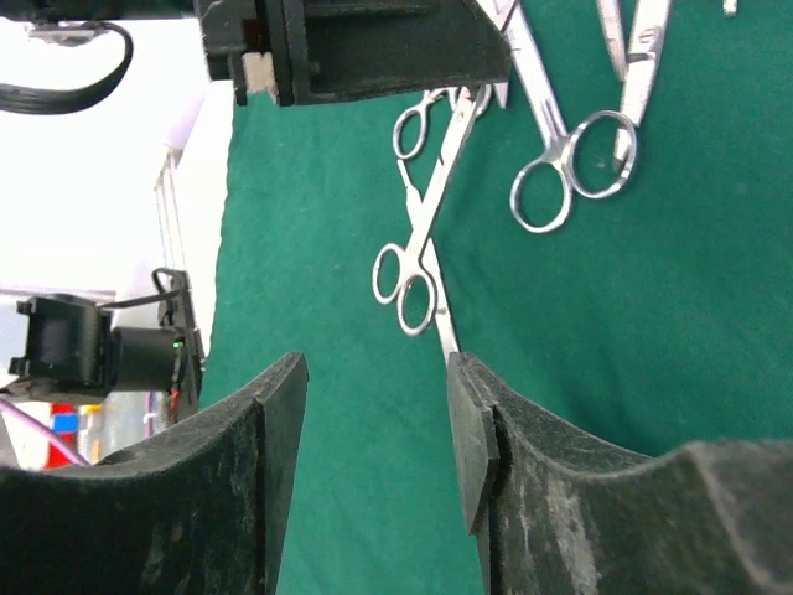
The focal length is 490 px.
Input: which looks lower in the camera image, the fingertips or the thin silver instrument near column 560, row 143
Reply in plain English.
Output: In the camera image, the fingertips appear lower than the thin silver instrument near column 560, row 143.
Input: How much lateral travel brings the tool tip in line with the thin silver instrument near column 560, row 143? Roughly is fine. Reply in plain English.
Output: Roughly 3 inches right for the thin silver instrument near column 560, row 143.
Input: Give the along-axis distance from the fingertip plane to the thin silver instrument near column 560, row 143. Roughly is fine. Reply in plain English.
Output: 3 inches from the fingertips.
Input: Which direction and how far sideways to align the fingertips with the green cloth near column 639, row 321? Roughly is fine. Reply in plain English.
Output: Best guess: 3 inches right.
